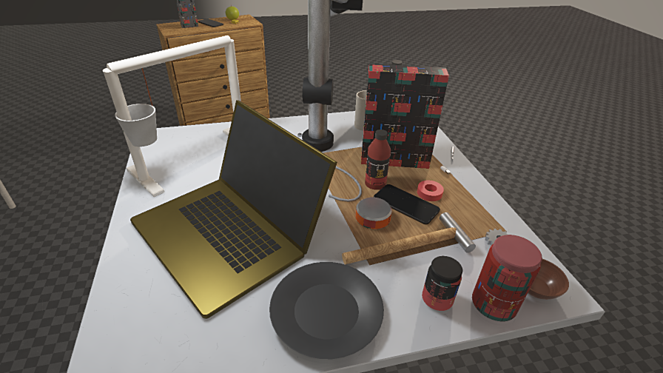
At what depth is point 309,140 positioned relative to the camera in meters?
1.188

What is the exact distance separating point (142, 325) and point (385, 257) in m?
0.496

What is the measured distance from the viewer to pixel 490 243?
910 millimetres

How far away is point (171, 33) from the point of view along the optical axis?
2222 millimetres

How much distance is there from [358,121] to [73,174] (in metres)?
1.843

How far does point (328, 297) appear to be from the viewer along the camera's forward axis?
78.2 cm

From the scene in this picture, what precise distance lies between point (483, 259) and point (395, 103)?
440 millimetres

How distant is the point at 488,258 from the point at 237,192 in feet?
2.003

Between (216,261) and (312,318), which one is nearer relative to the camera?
(312,318)

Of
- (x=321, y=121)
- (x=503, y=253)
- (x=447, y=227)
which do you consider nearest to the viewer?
(x=503, y=253)

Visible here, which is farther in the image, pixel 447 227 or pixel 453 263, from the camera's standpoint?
pixel 447 227

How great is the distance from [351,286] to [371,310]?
0.223 ft

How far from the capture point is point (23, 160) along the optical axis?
236.7 cm

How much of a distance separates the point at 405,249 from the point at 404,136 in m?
0.348

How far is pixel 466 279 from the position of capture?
2.731ft

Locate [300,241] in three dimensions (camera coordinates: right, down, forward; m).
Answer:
(-0.068, 0.119, 0.865)

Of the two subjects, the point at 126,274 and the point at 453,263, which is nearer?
the point at 453,263

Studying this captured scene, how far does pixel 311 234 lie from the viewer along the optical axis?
846 mm

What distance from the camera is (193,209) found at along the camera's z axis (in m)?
0.963

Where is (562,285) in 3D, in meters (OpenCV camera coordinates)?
(0.460, 0.197, 0.795)

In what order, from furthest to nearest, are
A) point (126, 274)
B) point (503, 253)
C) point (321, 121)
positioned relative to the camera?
1. point (321, 121)
2. point (126, 274)
3. point (503, 253)

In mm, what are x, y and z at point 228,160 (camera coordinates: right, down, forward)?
(-265, -66, 1028)

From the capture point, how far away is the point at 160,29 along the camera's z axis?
227.8cm
